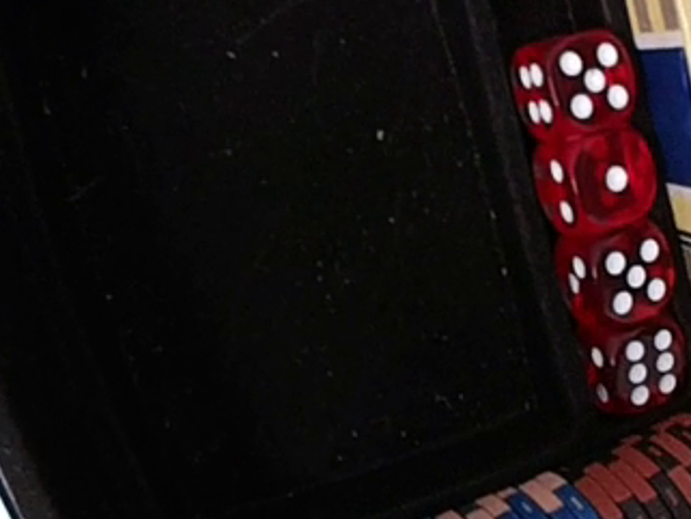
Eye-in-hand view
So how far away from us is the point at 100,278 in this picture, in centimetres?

The camera is separated from the point at 100,278 by 11.4cm.

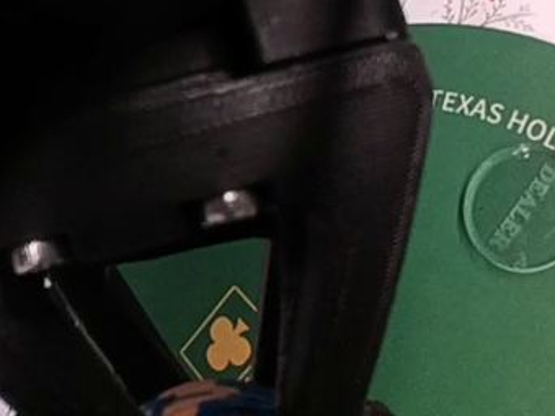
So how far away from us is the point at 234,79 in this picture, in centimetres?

The camera is separated from the point at 234,79 by 5.2cm.

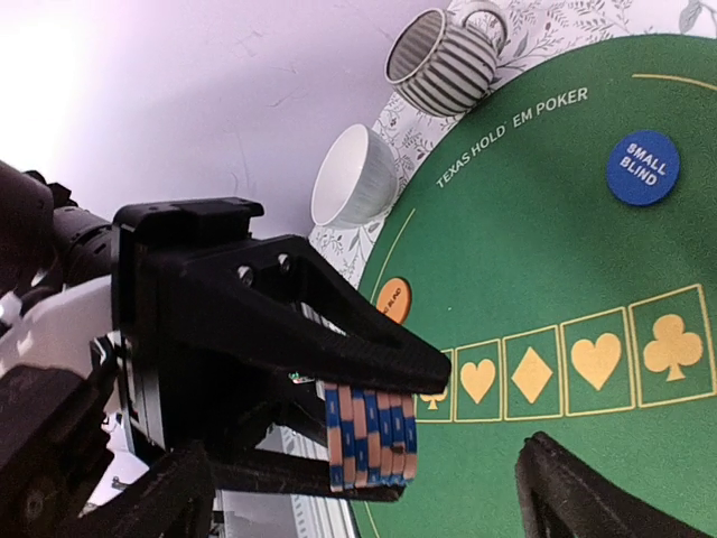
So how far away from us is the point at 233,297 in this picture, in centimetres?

The camera is separated from the point at 233,297 by 9.0cm.

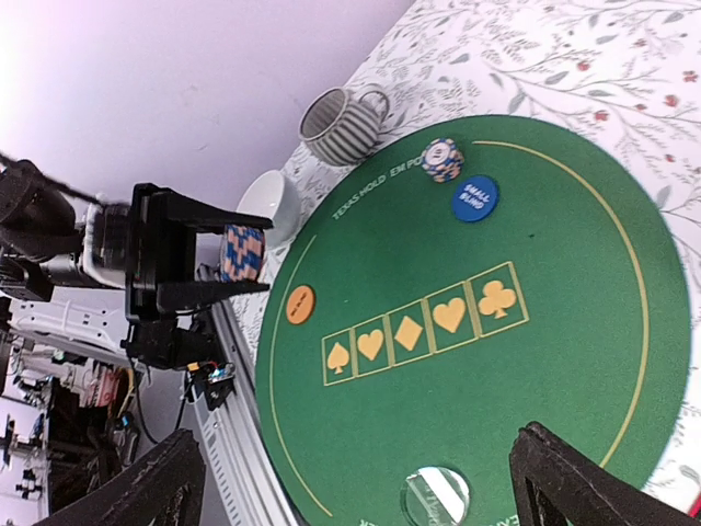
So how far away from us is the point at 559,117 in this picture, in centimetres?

The camera is separated from the point at 559,117 by 30.9cm.

